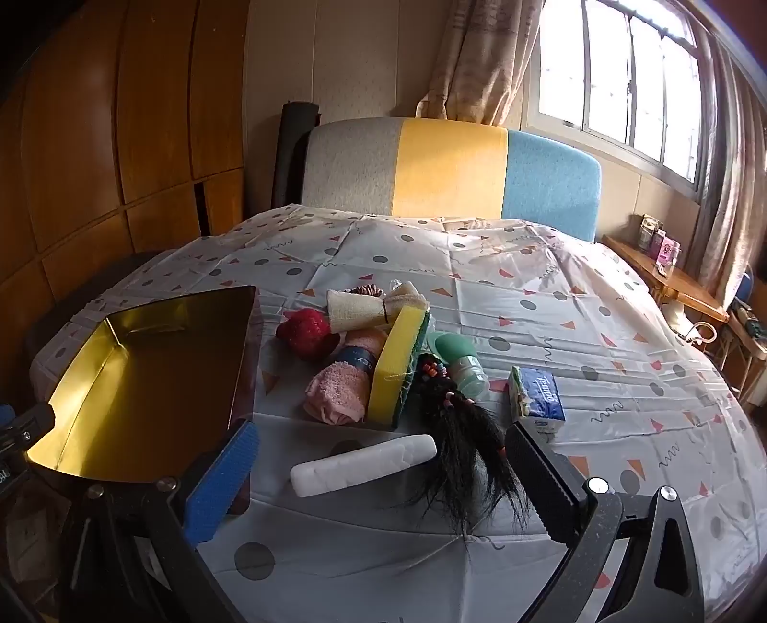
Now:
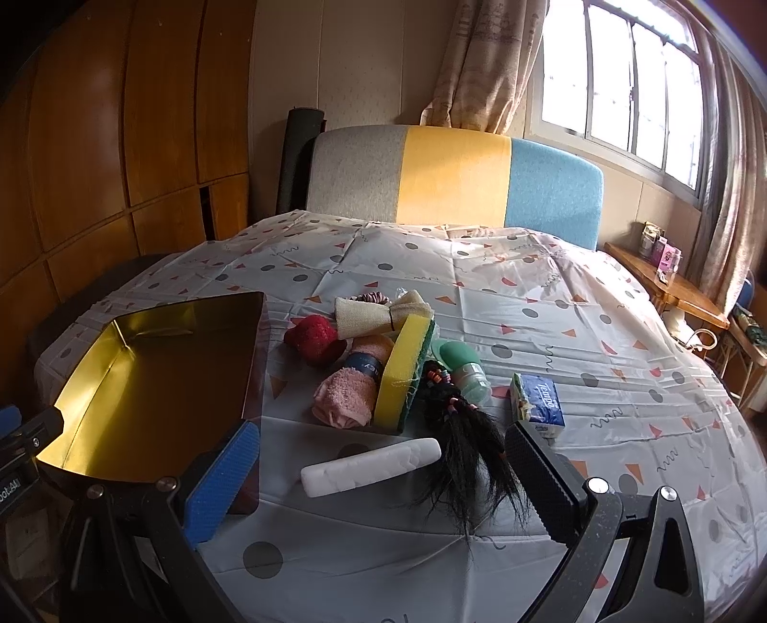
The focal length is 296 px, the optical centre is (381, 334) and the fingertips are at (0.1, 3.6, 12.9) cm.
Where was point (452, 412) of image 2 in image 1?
[448, 407]
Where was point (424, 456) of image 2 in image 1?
[418, 454]
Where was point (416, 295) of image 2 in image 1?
[410, 286]
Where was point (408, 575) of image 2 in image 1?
[404, 577]
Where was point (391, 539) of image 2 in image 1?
[386, 539]
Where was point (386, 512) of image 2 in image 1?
[379, 512]
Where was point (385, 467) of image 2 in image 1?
[378, 466]
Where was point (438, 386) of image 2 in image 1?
[434, 379]
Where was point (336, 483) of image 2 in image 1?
[327, 483]
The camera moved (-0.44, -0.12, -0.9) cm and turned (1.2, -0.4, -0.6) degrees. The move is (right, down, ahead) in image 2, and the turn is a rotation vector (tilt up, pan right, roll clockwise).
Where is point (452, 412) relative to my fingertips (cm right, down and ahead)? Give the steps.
Same point in image 1: (448, 407)
Lens distortion: small
Without the rotation = (448, 407) rotated by (-1.2, 0.4, 0.6) degrees = (450, 414)
Disparity in x = 450 − 452 = -2 px, too small to triangulate
Depth by eye ≈ 24.3 cm
Right of the camera ≈ 6.1 cm
Down from the camera ≈ 6.7 cm
From the fingertips = (right, down, depth) − fingertips = (6.1, 6.7, 24.3) − (0.1, 3.6, 12.9) = (6.0, 3.1, 11.4) cm
Would closing now pinch that exact spot? no
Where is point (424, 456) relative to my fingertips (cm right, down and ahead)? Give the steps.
Same point in image 1: (418, 454)
Lens distortion: small
Without the rotation = (418, 454) rotated by (-1.2, 0.4, 0.6) degrees = (419, 462)
Disparity in y = 462 − 456 = 6 px, too small to triangulate
Depth by eye ≈ 19.0 cm
Right of the camera ≈ 2.9 cm
Down from the camera ≈ 8.4 cm
From the fingertips = (right, down, depth) − fingertips = (2.9, 8.4, 19.0) − (0.1, 3.6, 12.9) = (2.8, 4.8, 6.1) cm
Would closing now pinch that exact spot? no
